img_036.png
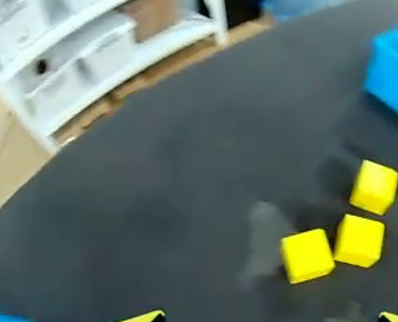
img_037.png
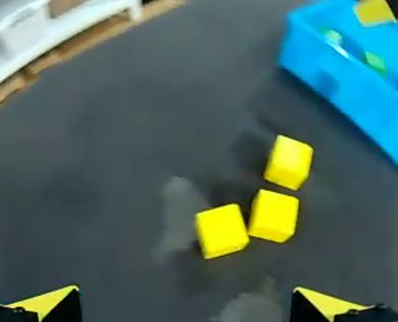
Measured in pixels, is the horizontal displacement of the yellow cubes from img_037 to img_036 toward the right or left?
right
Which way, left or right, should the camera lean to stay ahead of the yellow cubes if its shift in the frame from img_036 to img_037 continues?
left
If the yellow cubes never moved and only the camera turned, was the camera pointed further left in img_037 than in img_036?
no
